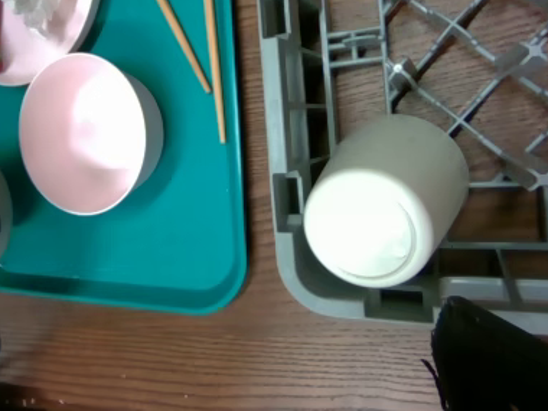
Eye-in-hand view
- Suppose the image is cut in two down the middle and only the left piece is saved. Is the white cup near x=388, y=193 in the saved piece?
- no
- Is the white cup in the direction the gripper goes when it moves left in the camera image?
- no
